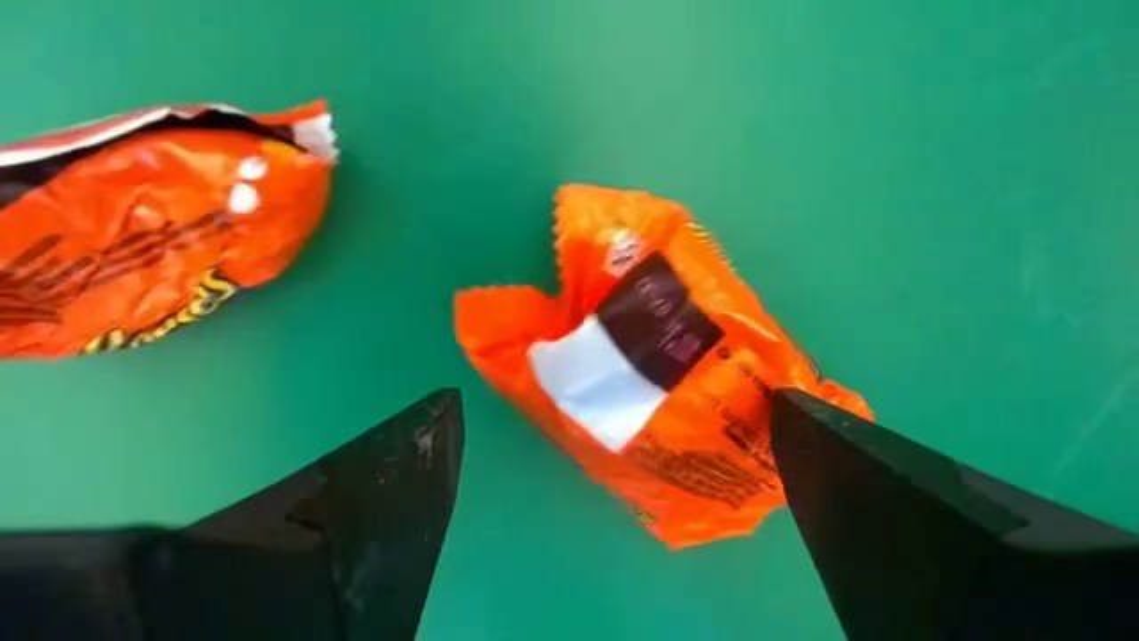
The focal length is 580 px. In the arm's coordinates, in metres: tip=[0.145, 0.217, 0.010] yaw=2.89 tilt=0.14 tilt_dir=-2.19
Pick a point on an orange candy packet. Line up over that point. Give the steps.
Orange candy packet: at (659, 364)
Going straight down, the gripper lands at: (623, 416)
Gap right in the image ~ 0.005 m
Gap up in the image ~ 0.012 m
Image right, in the arm's axes = (cos(yaw), sin(yaw)) = (cos(2.89), sin(2.89)) = (-0.969, 0.249)
Image up, in the arm's axes = (-sin(yaw), cos(yaw)) = (-0.249, -0.969)
Move = gap right * image right + gap up * image up = 0.005 * (-0.969, 0.249) + 0.012 * (-0.249, -0.969) = (-0.008, -0.010) m
New position = tip + move = (0.145, 0.217) + (-0.008, -0.010) = (0.137, 0.207) m
Distance to move = sqrt((-0.008)**2 + (-0.010)**2) = 0.013 m
Lined up before moving (within 0.02 m)? 0.013 < 0.02, so yes
